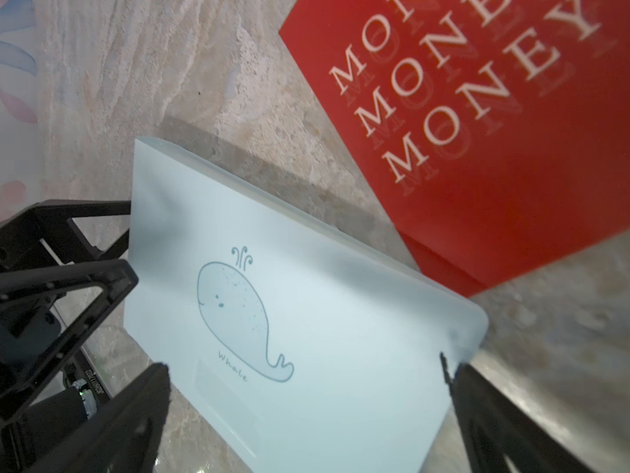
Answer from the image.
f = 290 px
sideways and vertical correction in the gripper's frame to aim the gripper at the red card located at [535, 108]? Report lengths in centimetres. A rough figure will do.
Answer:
Go 7 centimeters to the right and 7 centimeters up.
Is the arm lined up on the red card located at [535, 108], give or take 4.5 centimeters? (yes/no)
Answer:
No.
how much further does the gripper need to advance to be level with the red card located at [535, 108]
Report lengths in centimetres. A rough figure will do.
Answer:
Close to 3 centimeters.
